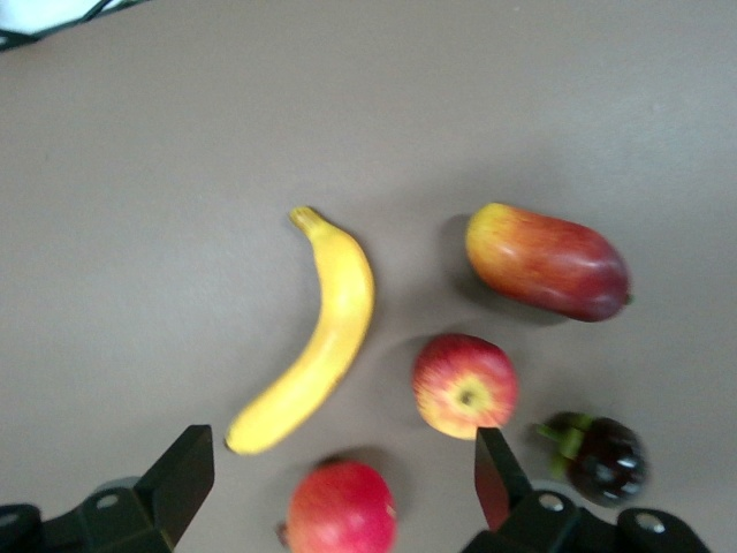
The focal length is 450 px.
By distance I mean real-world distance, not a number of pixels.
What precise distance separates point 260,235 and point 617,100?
0.957ft

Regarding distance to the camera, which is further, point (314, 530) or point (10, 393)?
point (10, 393)

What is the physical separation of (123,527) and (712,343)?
1.364 ft

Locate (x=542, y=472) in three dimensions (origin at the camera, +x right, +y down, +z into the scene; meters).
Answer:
(0.140, 0.156, 0.362)

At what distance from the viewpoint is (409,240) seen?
0.35 m

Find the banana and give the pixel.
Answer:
(317, 340)

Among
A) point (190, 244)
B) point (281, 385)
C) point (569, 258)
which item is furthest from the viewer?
point (190, 244)

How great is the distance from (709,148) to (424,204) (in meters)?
0.22

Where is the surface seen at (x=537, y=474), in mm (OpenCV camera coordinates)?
(135, 157, 362)

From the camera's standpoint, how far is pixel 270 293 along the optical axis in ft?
1.15

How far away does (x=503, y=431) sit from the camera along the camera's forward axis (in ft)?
1.18

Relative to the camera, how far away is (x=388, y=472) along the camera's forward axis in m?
0.36

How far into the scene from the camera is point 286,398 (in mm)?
321

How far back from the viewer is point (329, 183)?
343 millimetres

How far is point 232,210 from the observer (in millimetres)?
344

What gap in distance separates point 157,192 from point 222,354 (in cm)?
13.5

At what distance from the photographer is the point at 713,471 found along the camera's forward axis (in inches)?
14.29

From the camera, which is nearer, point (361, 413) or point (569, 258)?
point (569, 258)
